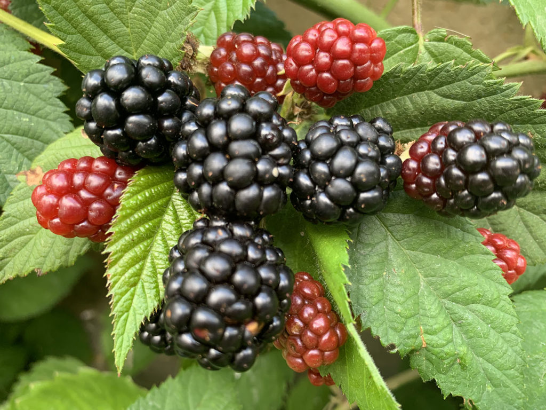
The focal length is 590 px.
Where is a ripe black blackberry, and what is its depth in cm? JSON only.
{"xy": [225, 293], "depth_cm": 9.1}
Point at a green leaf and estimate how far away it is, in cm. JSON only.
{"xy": [143, 251], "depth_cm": 10.8}
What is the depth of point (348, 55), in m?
0.110
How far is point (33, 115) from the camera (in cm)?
14.3
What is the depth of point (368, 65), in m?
0.112
